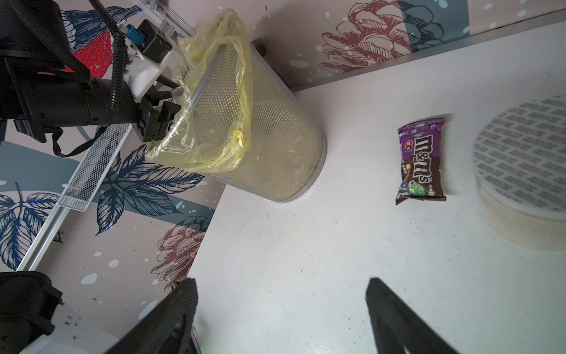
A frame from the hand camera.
### Is the purple packet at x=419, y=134 inside 400 millimeters of the manipulator's finger tips?
Yes

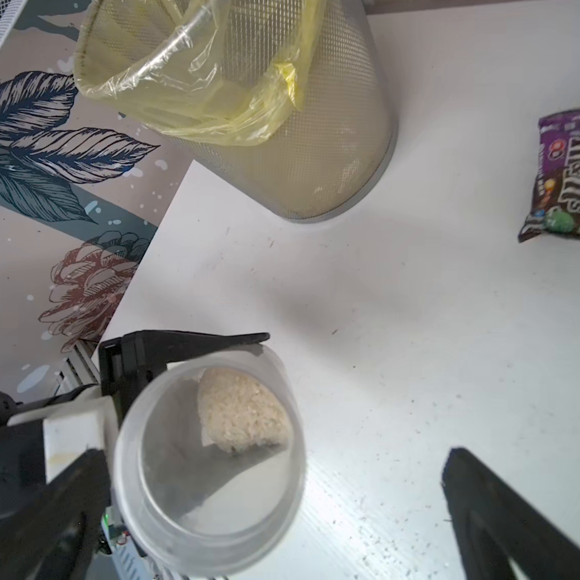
### Is the purple packet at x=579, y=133 inside 800 millimeters of the manipulator's finger tips?
Yes

